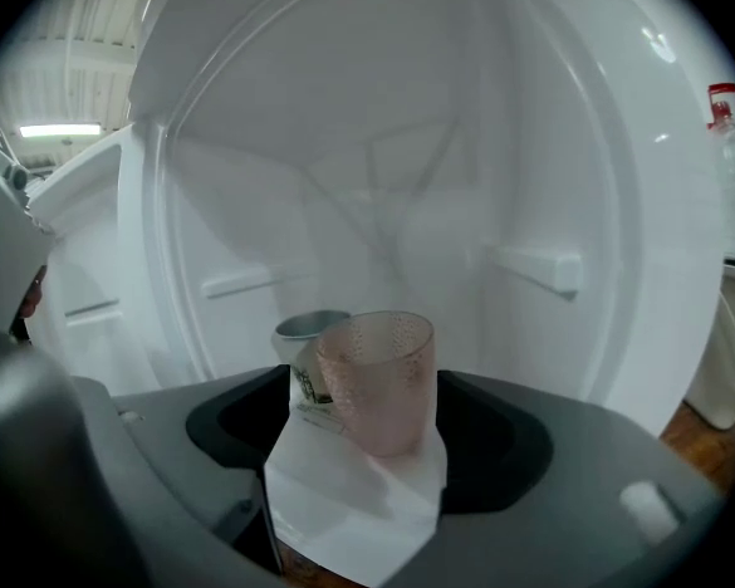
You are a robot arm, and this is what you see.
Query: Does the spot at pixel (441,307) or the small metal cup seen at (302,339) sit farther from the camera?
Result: As for the spot at pixel (441,307) and the small metal cup seen at (302,339), the farther away is the spot at pixel (441,307).
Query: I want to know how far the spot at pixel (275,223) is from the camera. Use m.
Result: Relative to the camera, the spot at pixel (275,223) sits at a depth of 0.20 meters.
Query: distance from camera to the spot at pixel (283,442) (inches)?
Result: The z-distance from the camera to the spot at pixel (283,442) is 6 inches.
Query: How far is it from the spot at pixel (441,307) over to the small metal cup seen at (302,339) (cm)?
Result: The spot at pixel (441,307) and the small metal cup seen at (302,339) are 14 centimeters apart.
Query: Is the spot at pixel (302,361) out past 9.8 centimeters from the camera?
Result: Yes
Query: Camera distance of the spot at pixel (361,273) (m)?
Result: The range from the camera to the spot at pixel (361,273) is 0.23 meters.
